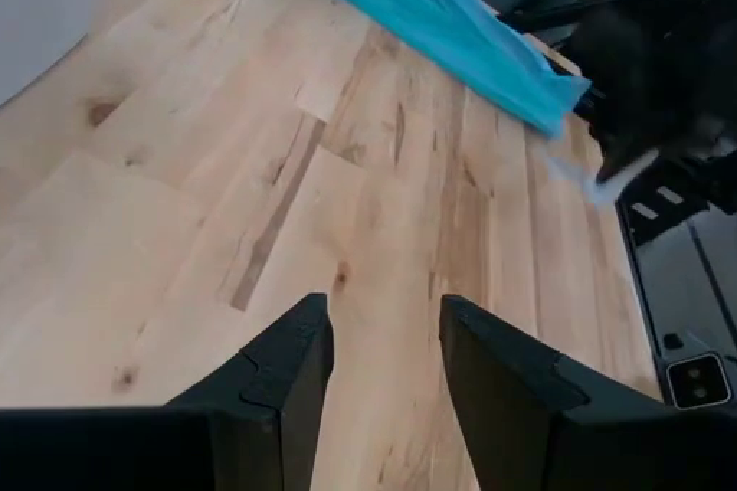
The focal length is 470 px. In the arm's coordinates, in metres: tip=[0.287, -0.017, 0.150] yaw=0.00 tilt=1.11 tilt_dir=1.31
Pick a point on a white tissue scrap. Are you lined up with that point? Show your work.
White tissue scrap: pixel (602, 193)
Spot straight below the gripper: (212, 470)
Gap right in the image ≈ 0.266 m
Gap up in the image ≈ 0.225 m
Image right, in the arm's axes = (cos(yaw), sin(yaw)) = (cos(0.00), sin(0.00)) = (1.000, 0.000)
Image up, in the arm's axes = (-sin(yaw), cos(yaw)) = (0.000, 1.000)
Move = gap right · image right + gap up · image up = 0.266 · (1.000, 0.000) + 0.225 · (0.000, 1.000) = (0.266, 0.225) m
Goal = tip + move = (0.287, -0.017) + (0.266, 0.225) = (0.553, 0.208) m
Distance to move = √(0.266² + 0.225²) = 0.348 m
Lined up (within 0.02 m)? 0.348 ≥ 0.02, so no
